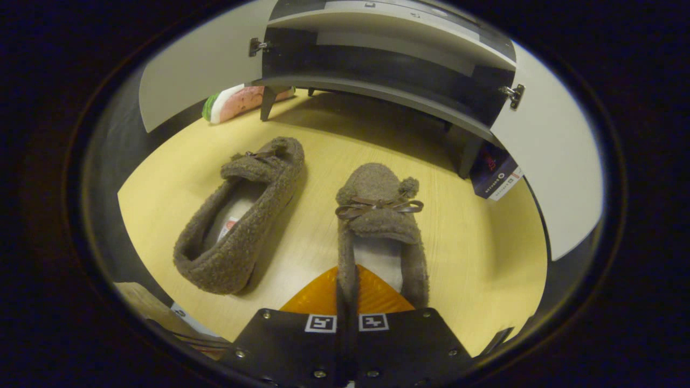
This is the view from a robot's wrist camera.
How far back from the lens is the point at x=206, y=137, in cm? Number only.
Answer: 32.8
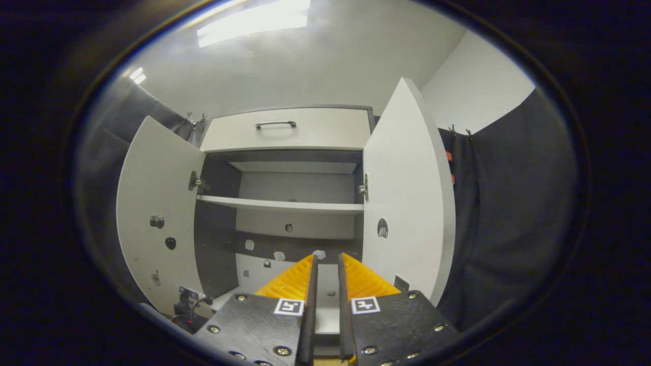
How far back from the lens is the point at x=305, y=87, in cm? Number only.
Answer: 152.1
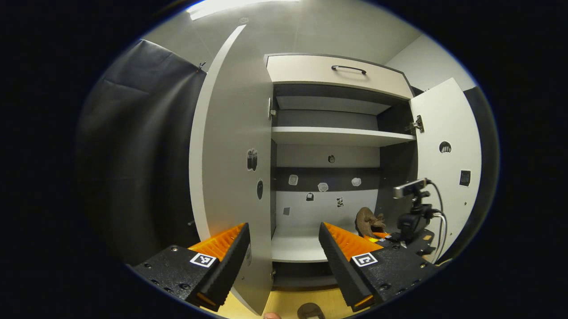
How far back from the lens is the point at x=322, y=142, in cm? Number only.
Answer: 52.0
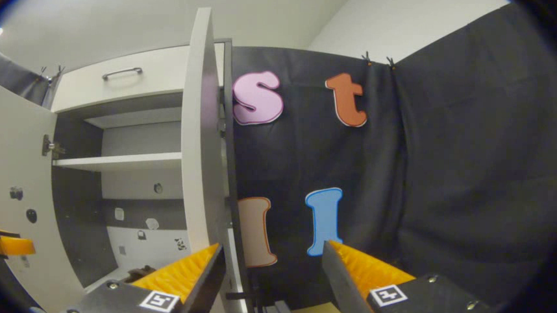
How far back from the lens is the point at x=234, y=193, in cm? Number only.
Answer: 36.1
